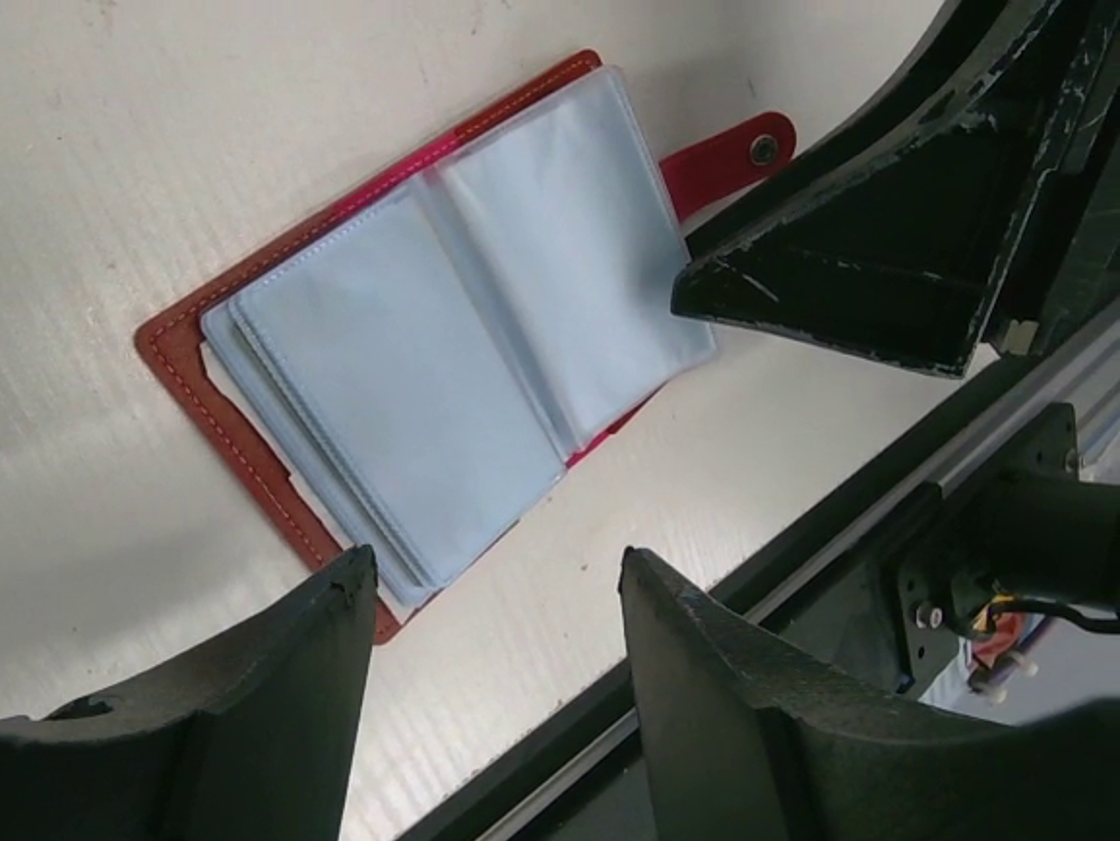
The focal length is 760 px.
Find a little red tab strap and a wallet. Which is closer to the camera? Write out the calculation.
Little red tab strap: pixel (735, 159), depth ≈ 25.4 cm
Wallet: pixel (407, 369), depth ≈ 19.9 cm
Comparison: 19.9 < 25.4
Closer to the camera: wallet
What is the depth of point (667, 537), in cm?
27.6
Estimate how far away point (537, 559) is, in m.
0.243
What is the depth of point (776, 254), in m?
0.208
